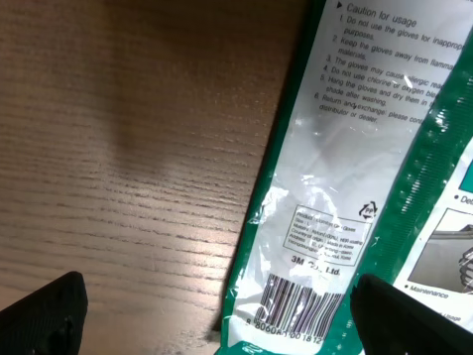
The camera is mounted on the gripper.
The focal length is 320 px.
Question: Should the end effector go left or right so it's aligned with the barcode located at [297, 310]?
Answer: Right

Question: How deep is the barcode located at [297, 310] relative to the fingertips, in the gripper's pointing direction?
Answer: 0.038 meters

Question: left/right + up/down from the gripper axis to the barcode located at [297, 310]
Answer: Right 0.039 meters, then down 0.052 meters

